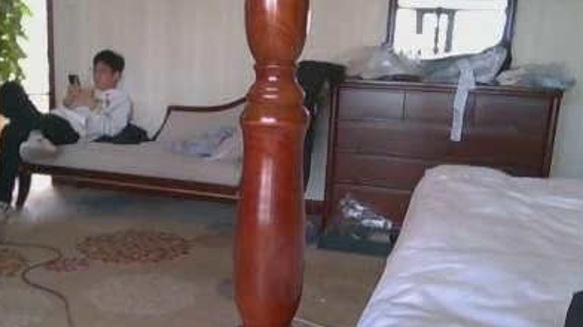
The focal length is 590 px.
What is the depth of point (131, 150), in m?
3.49
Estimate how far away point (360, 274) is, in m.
2.72
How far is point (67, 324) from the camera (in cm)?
204.5
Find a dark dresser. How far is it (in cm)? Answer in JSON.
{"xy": [390, 134], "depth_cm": 318.7}
